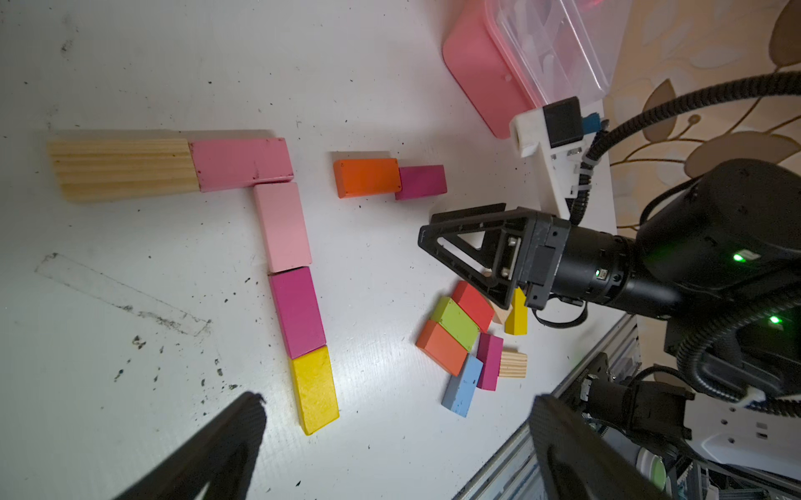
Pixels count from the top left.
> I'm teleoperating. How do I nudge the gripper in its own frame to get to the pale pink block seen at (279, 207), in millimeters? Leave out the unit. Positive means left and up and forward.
+88, +21, +135
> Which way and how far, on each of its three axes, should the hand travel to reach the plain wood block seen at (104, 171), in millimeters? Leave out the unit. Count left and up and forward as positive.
+163, +54, +94
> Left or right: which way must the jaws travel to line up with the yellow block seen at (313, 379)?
left
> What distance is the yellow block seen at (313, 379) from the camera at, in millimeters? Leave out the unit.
218
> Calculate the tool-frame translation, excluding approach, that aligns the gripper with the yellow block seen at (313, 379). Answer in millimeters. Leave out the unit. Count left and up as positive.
+67, -96
